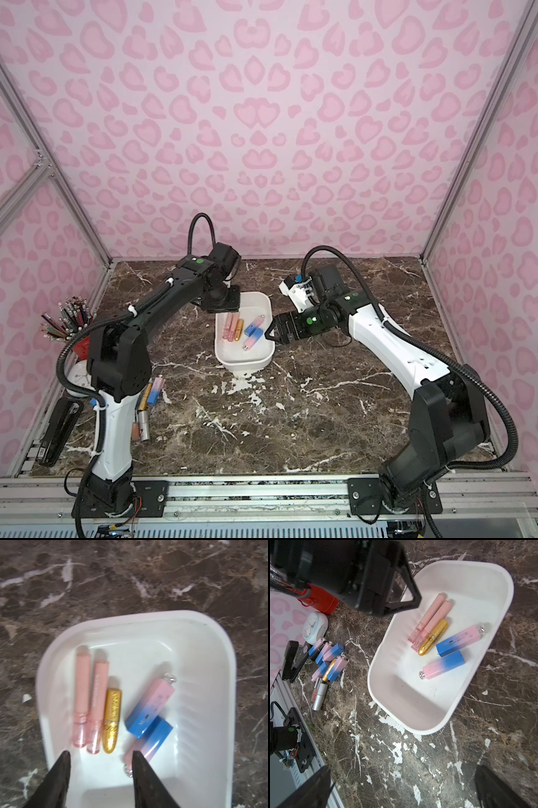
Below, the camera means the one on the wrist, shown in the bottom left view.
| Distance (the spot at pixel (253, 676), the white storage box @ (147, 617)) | 198mm |
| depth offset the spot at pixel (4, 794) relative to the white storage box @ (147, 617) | 48mm |
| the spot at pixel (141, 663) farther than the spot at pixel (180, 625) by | 44mm |
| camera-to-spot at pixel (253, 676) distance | 243mm |
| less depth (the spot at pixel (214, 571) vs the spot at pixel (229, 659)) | The spot at pixel (229, 659) |
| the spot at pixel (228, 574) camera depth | 208mm |
